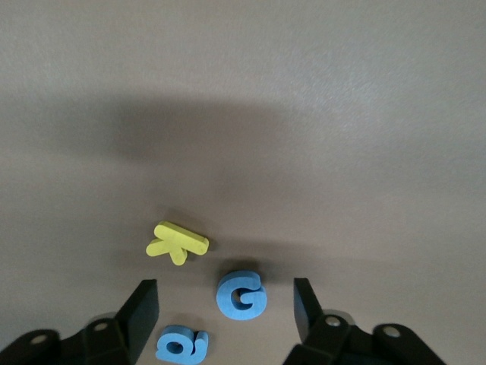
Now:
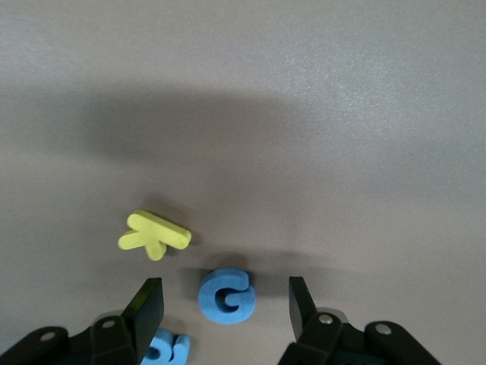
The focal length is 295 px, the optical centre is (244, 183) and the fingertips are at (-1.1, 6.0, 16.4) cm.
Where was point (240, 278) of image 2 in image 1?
[253, 279]
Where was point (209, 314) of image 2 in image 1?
[226, 311]
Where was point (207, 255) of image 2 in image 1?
[224, 258]
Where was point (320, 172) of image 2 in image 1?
[322, 172]
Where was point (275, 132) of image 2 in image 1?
[278, 136]
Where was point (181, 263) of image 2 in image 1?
[201, 266]
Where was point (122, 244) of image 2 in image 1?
[149, 251]
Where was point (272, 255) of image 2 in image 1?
[281, 257]
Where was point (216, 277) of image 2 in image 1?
[231, 279]
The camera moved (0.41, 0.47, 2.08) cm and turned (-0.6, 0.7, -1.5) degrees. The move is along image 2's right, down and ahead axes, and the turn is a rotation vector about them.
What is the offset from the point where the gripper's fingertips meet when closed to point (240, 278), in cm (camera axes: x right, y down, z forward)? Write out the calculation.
Match in image 1: (253, 279)
Lens distortion: small
Without the rotation = (253, 279) rotated by (0.6, -0.7, 1.5) degrees = (247, 276)
Shift in x = 247 - 240 = 7 px, too small to triangulate
Estimated depth: about 15.9 cm
Right of the camera = (x - centre x) * depth / focal length = (240 - 244) * 15.9 / 295 = -0.2 cm
Down from the camera = (y - centre y) * depth / focal length = (278 - 183) * 15.9 / 295 = 5.1 cm
From the fingertips = (right, down, depth) - fingertips = (-0.2, 5.1, 15.9) - (-1.1, 6.0, 16.4) = (0.9, -0.9, -0.5) cm
If I closed now, would that point be between the fingertips? yes
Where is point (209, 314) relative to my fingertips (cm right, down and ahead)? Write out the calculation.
Match in image 1: (226, 311)
Lens distortion: small
Without the rotation = (226, 311) rotated by (0.6, -0.7, 1.5) degrees = (219, 307)
Shift in x = 219 - 209 = 10 px
Pixels from centre = 219 - 244 = -25 px
Depth = (focal length * move right - pixels from centre * move ahead) / shift = (295 * 0.41 - (-25) * 2.08) / 10 = (120.95 - (-52)) / 10 = 172.95 / 10 = 17.3 cm
Right of the camera = (x - centre x) * depth / focal length = (209 - 244) * 17.3 / 295 = -2.1 cm
Down from the camera = (y - centre y) * depth / focal length = (314 - 183) * 17.3 / 295 = 7.7 cm
From the fingertips = (right, down, depth) - fingertips = (-2.1, 7.7, 17.3) - (-1.1, 6.0, 16.4) = (-1.0, 1.7, 0.9) cm
If I closed now, would that point be between the fingertips? no
